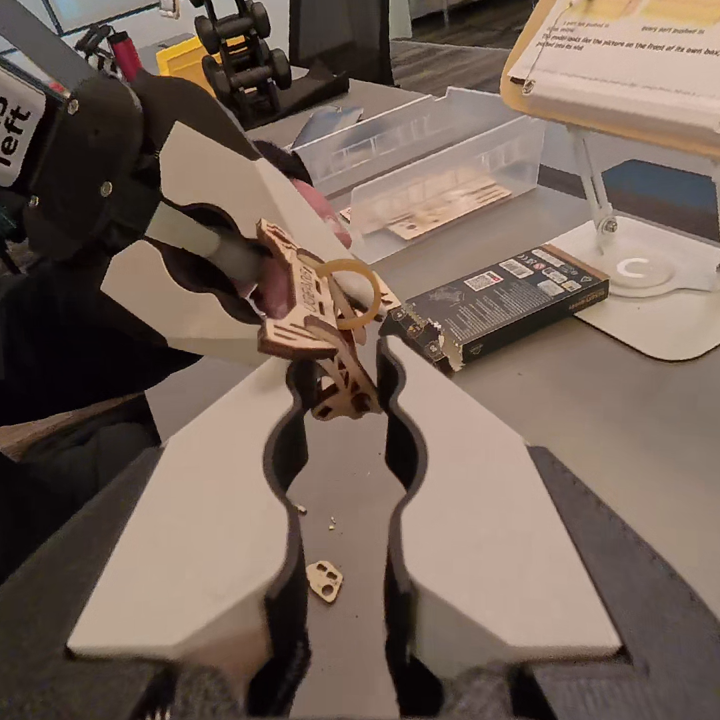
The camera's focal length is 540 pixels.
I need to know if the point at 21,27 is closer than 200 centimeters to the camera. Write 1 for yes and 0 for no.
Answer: 1
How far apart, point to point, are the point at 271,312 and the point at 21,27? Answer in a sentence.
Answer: The 3D distance between the point at 271,312 and the point at 21,27 comes to 112.6 centimeters.
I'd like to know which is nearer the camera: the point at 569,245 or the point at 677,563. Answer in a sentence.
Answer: Depth-wise, of the point at 569,245 and the point at 677,563, the nearer is the point at 677,563.
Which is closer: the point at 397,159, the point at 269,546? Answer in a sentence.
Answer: For the point at 397,159 versus the point at 269,546, closer to the camera is the point at 269,546.
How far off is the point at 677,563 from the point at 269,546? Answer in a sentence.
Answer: A straight line from the point at 269,546 to the point at 677,563 would be 32.9 centimeters long.
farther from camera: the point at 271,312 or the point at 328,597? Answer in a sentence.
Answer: Of the point at 271,312 and the point at 328,597, the one farther from the camera is the point at 328,597.
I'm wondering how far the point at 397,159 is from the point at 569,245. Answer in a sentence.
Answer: The point at 569,245 and the point at 397,159 are 34.2 centimeters apart.
